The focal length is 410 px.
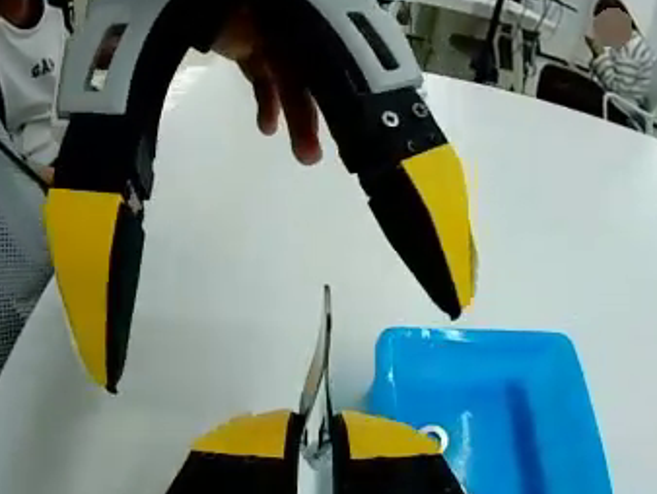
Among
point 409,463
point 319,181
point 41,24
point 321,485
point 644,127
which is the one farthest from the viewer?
point 644,127

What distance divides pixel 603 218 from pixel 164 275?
1.516ft

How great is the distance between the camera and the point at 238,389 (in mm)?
226

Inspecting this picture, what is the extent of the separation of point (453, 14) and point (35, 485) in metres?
2.99

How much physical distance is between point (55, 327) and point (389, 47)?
10.31 inches

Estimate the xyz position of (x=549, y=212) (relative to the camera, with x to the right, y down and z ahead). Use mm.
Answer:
(238, -34, 397)

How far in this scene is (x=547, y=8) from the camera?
4.944 ft

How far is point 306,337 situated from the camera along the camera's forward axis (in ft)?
0.85

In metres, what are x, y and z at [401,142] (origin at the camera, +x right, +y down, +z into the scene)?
(0.021, -0.030, 0.116)

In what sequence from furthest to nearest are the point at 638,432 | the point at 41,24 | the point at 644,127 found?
the point at 644,127 > the point at 41,24 > the point at 638,432

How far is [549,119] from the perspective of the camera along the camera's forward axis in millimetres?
600

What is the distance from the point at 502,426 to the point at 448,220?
6.91 inches

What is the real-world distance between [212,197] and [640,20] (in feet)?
13.82

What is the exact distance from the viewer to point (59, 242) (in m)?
0.09

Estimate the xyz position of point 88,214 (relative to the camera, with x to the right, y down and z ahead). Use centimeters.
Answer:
(-5.9, -0.7, 8.9)

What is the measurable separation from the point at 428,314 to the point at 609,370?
160mm

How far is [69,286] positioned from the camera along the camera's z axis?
0.09 metres

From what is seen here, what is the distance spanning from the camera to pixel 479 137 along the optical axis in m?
0.50

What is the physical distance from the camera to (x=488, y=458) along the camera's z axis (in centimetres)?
20.6

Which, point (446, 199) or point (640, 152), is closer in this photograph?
point (446, 199)

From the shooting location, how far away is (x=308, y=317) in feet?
0.89

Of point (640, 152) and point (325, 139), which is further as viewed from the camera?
point (640, 152)

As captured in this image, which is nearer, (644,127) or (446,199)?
(446,199)
